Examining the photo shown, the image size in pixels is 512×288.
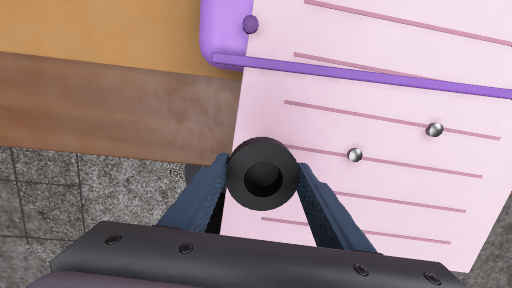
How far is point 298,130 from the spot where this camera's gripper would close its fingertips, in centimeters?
9.8

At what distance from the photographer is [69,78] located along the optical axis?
0.33m

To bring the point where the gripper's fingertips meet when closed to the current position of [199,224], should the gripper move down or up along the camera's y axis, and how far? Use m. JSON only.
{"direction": "down", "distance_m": 0.018}

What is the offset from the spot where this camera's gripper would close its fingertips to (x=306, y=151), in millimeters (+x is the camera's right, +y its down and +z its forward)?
(66, -15, 78)

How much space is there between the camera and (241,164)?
0.586 ft

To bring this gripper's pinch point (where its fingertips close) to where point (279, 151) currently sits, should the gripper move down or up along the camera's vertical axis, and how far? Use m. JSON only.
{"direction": "up", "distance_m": 0.019}

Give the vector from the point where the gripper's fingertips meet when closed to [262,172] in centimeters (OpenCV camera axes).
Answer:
(0.0, 0.4, -0.3)

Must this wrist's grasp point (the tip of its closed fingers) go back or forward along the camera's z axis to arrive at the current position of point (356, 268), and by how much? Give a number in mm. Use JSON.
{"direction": "back", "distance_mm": 141}

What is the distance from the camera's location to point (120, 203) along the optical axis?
1.20 metres

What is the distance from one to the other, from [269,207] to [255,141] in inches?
2.62

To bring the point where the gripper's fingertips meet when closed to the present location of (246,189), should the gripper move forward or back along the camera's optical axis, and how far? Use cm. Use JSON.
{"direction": "back", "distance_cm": 2.3}

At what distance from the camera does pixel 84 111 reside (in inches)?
13.40

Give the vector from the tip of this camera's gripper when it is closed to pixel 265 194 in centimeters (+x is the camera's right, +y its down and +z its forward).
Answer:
(0.3, 2.3, -1.5)

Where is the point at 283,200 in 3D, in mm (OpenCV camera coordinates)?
(27, 55, 192)

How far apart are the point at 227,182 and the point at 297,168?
6.7 cm

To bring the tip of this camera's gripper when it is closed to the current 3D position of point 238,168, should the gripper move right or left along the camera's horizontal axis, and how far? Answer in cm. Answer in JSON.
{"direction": "left", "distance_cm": 2.2}

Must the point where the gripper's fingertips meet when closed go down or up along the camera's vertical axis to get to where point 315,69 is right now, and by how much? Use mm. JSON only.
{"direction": "up", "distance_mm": 121}

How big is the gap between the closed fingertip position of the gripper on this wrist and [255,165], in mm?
10

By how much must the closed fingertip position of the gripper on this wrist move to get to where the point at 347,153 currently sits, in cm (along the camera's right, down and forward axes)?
(12.5, -1.2, 7.9)

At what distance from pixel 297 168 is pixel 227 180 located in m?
0.07
